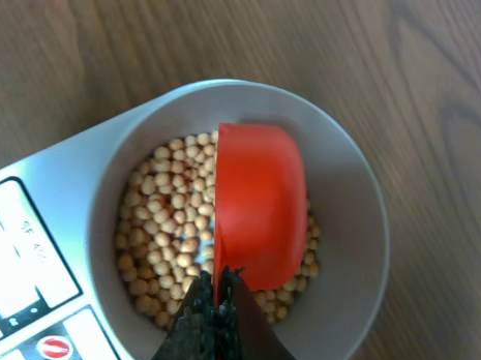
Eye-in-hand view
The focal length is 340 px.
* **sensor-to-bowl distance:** 14.2 cm.
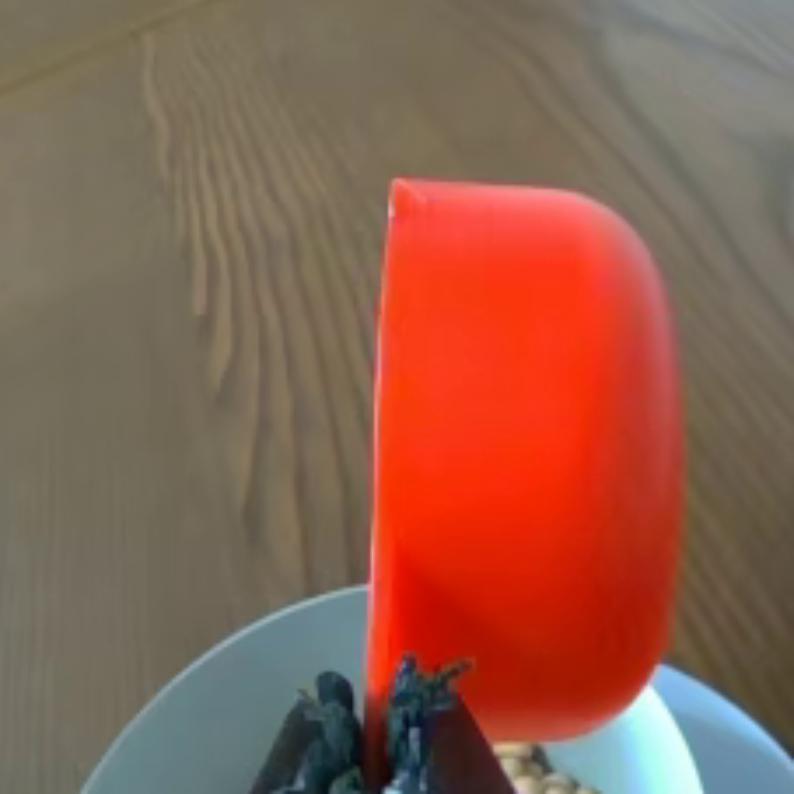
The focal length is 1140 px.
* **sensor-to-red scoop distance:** 10.8 cm.
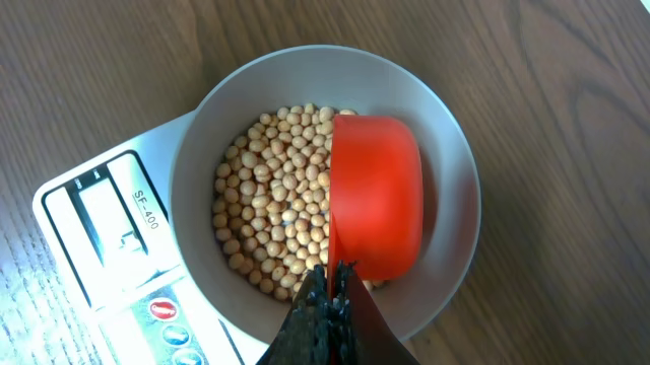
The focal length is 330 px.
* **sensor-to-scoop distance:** 10.6 cm.
